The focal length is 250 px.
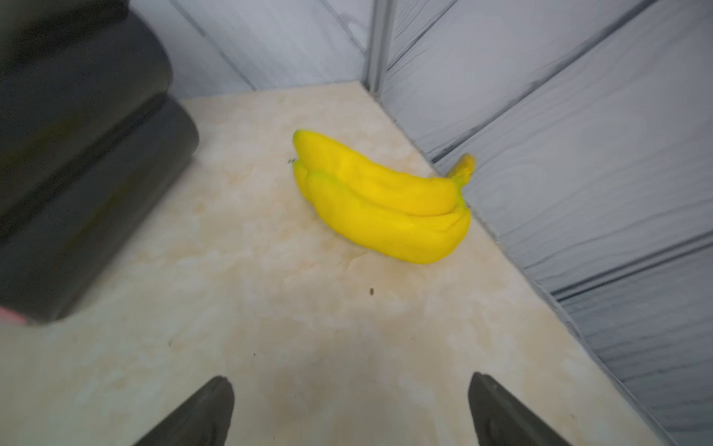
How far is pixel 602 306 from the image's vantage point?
23.7 cm

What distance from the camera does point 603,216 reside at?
219 millimetres

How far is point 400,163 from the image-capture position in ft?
1.042

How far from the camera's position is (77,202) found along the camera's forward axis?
6.65 inches

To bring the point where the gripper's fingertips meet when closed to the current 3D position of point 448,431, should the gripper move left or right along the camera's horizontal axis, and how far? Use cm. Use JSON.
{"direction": "right", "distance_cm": 6.0}

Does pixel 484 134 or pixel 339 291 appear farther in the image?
pixel 484 134

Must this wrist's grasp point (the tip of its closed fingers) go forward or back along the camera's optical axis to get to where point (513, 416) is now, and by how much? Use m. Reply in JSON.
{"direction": "back", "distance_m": 0.025}

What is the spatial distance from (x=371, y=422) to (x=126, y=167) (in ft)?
0.823

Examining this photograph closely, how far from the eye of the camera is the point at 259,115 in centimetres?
35.2

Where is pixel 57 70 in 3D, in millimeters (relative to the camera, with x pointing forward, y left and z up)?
(151, 177, 93)

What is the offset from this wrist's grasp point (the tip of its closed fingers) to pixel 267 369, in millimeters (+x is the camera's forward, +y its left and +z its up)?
(74, 57, -34)

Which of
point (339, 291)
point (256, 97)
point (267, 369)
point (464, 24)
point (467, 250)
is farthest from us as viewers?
point (256, 97)

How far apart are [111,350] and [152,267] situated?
0.060m

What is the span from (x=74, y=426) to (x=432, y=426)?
0.212 metres

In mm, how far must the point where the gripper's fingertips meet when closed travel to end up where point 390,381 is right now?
91

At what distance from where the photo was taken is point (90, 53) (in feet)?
0.544

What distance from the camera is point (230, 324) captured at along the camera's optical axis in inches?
7.23

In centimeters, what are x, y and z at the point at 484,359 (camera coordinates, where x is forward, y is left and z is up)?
(18.6, -9.9, -8.6)

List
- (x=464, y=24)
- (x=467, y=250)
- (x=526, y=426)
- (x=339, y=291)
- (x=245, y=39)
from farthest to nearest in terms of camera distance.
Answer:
(x=245, y=39) → (x=464, y=24) → (x=467, y=250) → (x=339, y=291) → (x=526, y=426)

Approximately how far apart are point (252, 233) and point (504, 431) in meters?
0.216

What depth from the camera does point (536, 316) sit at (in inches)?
8.32

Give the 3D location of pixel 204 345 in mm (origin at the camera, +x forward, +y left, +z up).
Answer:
(174, 102, -71)

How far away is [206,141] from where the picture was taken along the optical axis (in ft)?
0.997

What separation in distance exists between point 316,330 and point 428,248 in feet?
0.339

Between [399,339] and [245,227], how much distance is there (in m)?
0.164

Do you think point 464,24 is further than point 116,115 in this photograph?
Yes
